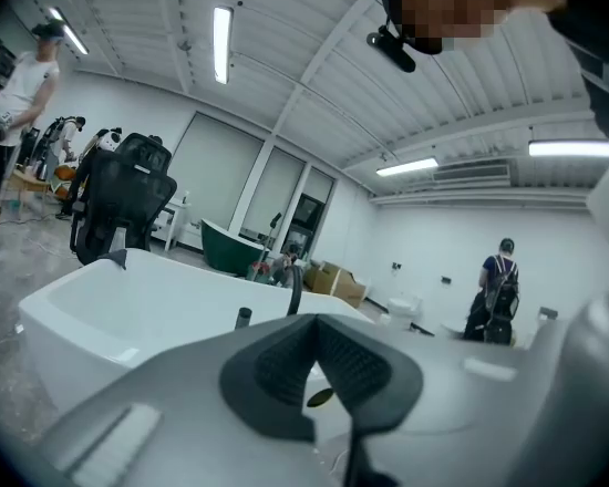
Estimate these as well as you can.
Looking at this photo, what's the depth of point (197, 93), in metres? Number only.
2.00
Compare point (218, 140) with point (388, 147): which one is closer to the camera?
point (388, 147)
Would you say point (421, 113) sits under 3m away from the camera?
Yep.
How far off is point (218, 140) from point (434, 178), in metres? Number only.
3.97
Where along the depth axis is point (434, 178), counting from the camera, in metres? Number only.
2.21
